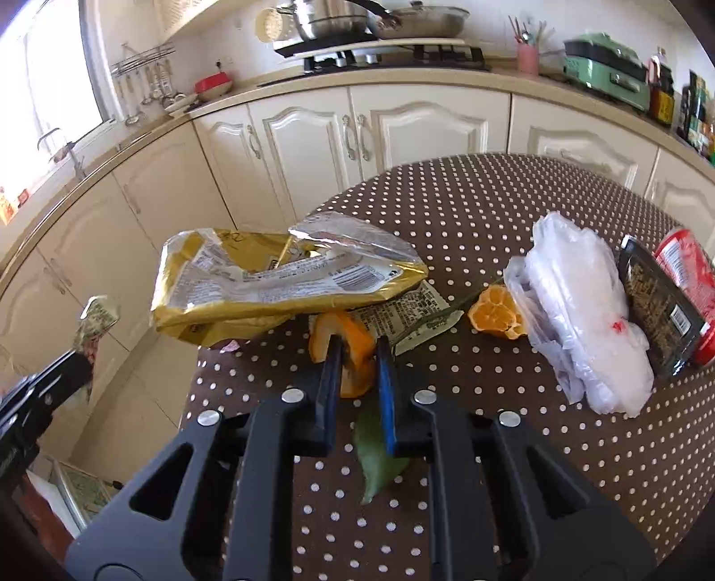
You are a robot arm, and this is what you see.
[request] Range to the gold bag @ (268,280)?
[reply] 12.2 centimeters
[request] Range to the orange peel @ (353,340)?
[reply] 10.8 centimeters
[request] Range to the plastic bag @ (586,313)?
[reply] 9.1 centimeters
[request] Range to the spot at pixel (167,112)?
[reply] 114.7 centimeters
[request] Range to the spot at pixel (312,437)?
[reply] 6.3 centimeters
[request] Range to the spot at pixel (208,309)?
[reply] 10.0 centimeters
